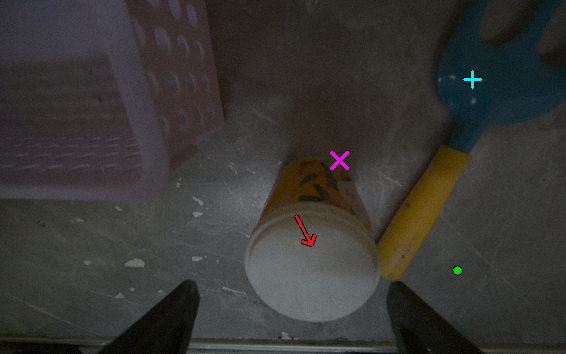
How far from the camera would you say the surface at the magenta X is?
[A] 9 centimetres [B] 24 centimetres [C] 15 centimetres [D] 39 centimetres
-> C
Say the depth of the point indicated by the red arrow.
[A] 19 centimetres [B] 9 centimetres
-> B
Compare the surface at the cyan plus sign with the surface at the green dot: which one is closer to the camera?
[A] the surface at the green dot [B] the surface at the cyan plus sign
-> B
